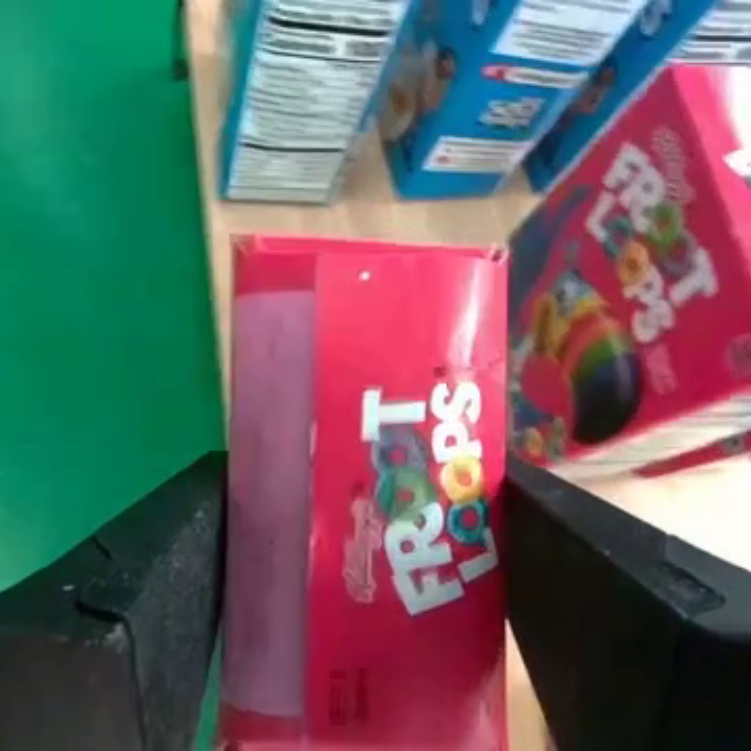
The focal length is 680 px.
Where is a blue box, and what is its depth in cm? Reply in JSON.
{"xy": [309, 44], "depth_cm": 17.7}
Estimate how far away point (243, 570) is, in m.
0.090
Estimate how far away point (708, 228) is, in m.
0.138
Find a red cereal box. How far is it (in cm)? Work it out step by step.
Location: (366, 405)
Edges: (230, 492), (493, 495)
Span in pixels = sqrt((493 - 230)**2 + (495 - 492)**2) = 263 px
Physical span ~ 3.5 cm
Depth = focal length * physical span / span in pixels = 680 * 3.5 / 263 = 9.0 cm
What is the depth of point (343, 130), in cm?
21.1
